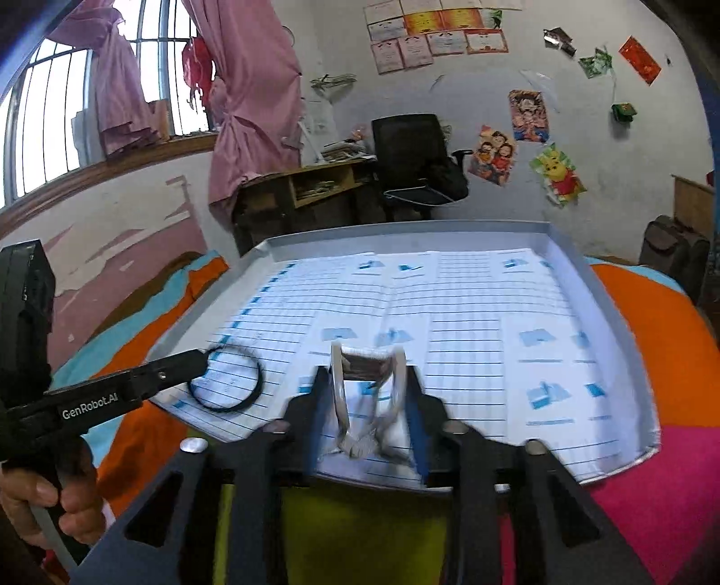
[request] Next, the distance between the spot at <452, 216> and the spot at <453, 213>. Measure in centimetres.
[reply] Close to 2.0 centimetres.
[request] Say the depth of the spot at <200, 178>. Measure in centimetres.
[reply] It's about 92.0 centimetres away.
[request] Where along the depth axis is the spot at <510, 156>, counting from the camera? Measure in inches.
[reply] 55.2 inches from the camera.
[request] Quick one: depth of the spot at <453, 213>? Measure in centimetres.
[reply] It's roughly 177.7 centimetres from the lens.
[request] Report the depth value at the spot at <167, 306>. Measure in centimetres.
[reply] 69.0 centimetres from the camera.
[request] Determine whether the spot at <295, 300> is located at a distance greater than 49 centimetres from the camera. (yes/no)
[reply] No
